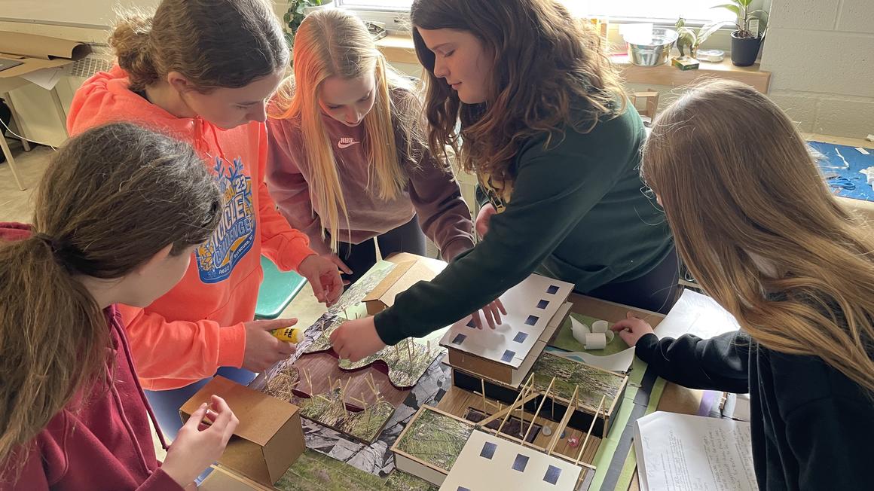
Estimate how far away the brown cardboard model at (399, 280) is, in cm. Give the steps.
Endpoints: (367, 314), (446, 263)
Physical span: about 23.0 cm
Span in pixels = sqrt((446 - 367)^2 + (314 - 263)^2) = 94 px
Focal length: about 620 px
Depth = focal length * physical span / span in pixels = 620 * 23.0 / 94 = 151.7 cm
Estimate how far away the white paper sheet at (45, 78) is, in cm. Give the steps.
Endpoints: (21, 77), (64, 72)
Physical span: about 24.5 cm
Span in pixels = sqrt((64 - 21)^2 + (77 - 72)^2) = 43 px
Depth = focal length * physical span / span in pixels = 620 * 24.5 / 43 = 353.3 cm
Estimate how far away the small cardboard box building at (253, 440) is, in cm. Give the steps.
Endpoints: (185, 402), (300, 456)
Physical span: about 22.0 cm
Span in pixels = sqrt((300 - 185)^2 + (456 - 402)^2) = 127 px
Depth = focal length * physical span / span in pixels = 620 * 22.0 / 127 = 107.4 cm
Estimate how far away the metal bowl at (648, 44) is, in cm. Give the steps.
Endpoints: (625, 39), (676, 39)
Physical span: about 19.0 cm
Span in pixels = 676 - 625 = 51 px
Depth = focal length * physical span / span in pixels = 620 * 19.0 / 51 = 231.0 cm
